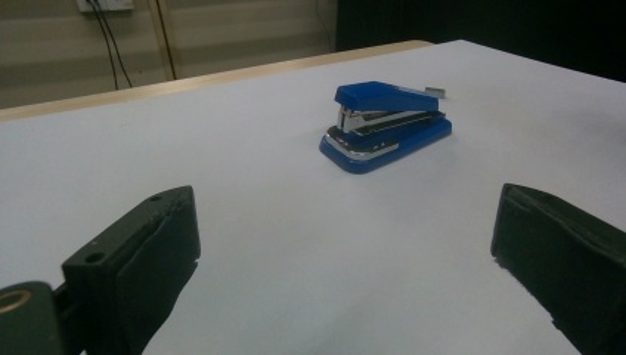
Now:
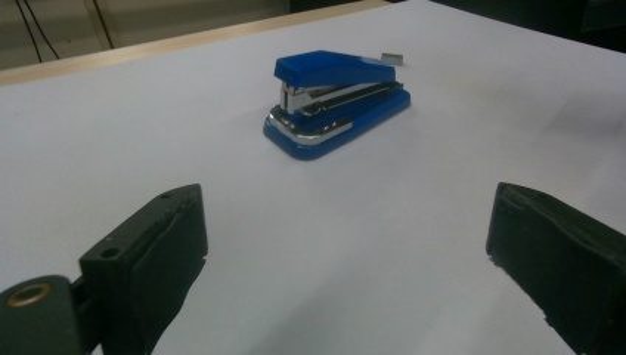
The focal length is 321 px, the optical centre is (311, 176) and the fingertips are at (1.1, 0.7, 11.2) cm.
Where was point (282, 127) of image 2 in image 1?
[337, 145]
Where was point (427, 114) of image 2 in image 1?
[467, 141]
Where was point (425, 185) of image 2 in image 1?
[465, 201]
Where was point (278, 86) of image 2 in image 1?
[337, 109]
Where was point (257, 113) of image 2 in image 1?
[312, 134]
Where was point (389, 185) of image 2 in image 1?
[431, 199]
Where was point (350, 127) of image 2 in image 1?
[397, 148]
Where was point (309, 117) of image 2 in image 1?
[361, 137]
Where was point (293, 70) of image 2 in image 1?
[351, 96]
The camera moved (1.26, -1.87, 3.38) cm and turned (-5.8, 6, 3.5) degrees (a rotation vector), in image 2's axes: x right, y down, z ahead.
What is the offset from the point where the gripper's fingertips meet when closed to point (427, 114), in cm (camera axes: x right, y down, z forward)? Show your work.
Match in image 1: (467, 141)
Lens distortion: small
Without the rotation = (467, 141) rotated by (5.8, -6, -3.5) degrees = (426, 102)
Shift in y = 102 - 114 = -12 px
Pixels from centre = 102 - 176 = -74 px
Depth = (focal length * move down - pixels from centre * move ahead) / shift = (321 * (-1.87) - (-74) * 3.38) / (-12) = (-600.27 - (-250.12)) / (-12) = -350.15 / (-12) = 29.2 cm
Right of the camera = (x - centre x) * depth / focal length = (427 - 311) * 29.2 / 321 = 10.6 cm
Down from the camera = (y - centre y) * depth / focal length = (114 - 176) * 29.2 / 321 = -5.6 cm
Offset = (right, down, depth) - fingertips = (10.6, -5.6, 29.2) - (1.1, 0.7, 11.2) = (9.5, -6.3, 18.0) cm
Between the fingers? no
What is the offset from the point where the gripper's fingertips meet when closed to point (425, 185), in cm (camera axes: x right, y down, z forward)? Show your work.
Match in image 1: (465, 201)
Lens distortion: small
Without the rotation = (465, 201) rotated by (5.8, -6, -3.5) degrees = (426, 160)
Shift in y = 160 - 185 = -25 px
Pixels from centre = 160 - 176 = -16 px
Depth = (focal length * move down - pixels from centre * move ahead) / shift = (321 * (-1.87) - (-16) * 3.38) / (-25) = (-600.27 - (-54.08)) / (-25) = -546.19 / (-25) = 21.8 cm
Right of the camera = (x - centre x) * depth / focal length = (425 - 311) * 21.8 / 321 = 7.7 cm
Down from the camera = (y - centre y) * depth / focal length = (185 - 176) * 21.8 / 321 = 0.6 cm
Offset = (right, down, depth) - fingertips = (7.7, 0.6, 21.8) - (1.1, 0.7, 11.2) = (6.6, -0.1, 10.6) cm
Between the fingers? no
